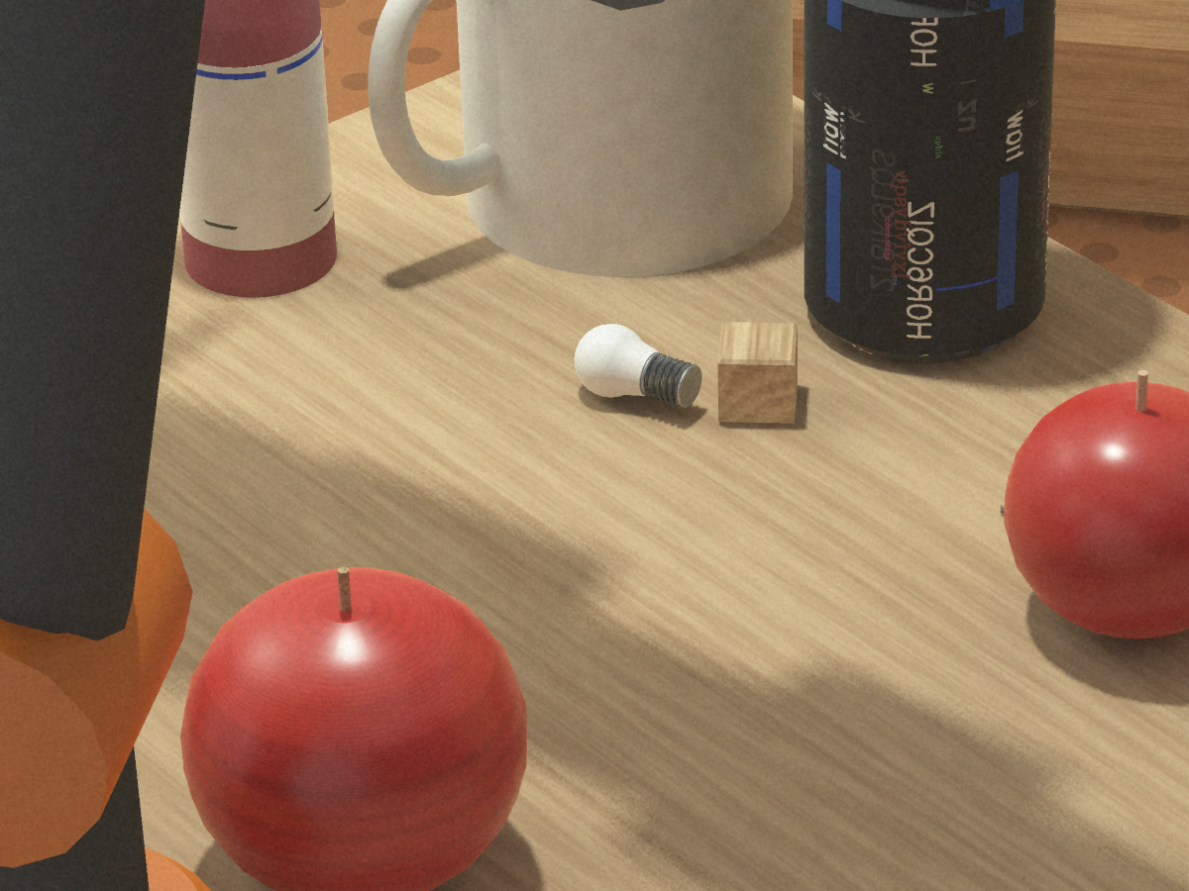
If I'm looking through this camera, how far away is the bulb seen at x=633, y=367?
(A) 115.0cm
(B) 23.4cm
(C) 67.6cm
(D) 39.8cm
A
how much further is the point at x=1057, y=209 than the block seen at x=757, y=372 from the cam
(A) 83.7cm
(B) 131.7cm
B
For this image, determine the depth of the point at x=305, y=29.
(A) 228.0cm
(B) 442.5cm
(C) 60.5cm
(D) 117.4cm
D
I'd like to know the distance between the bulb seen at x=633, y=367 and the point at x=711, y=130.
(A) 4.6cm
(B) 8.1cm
B
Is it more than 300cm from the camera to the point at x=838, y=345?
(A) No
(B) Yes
A
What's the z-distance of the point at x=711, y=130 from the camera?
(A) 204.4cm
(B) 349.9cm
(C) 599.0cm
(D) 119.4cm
D
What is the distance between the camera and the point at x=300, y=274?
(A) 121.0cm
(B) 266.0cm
A
